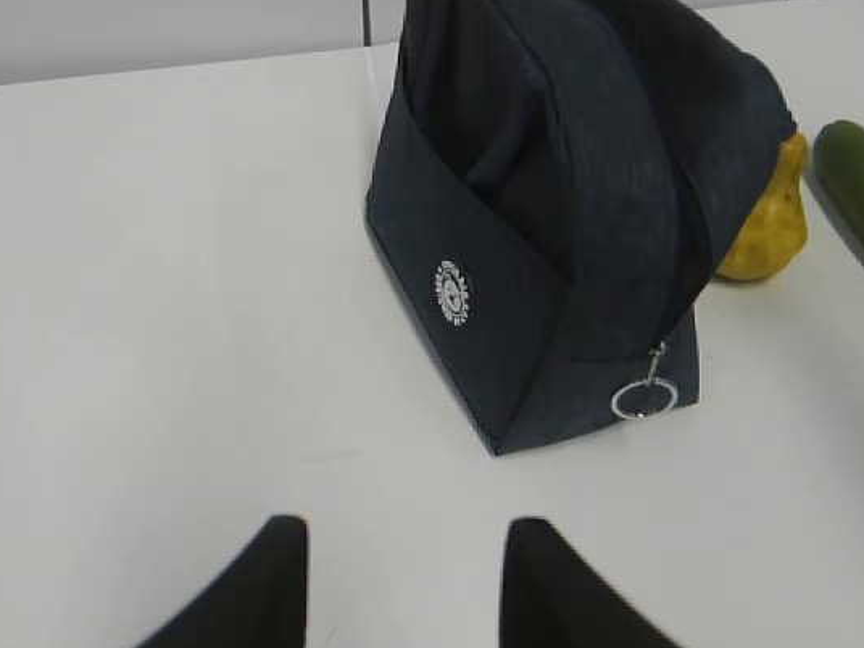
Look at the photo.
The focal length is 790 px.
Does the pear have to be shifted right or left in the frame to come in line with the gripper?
Left.
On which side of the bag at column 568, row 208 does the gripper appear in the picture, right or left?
Left.
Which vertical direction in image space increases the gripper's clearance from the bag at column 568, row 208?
Down.
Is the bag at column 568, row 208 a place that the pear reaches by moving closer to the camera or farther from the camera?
Closer.
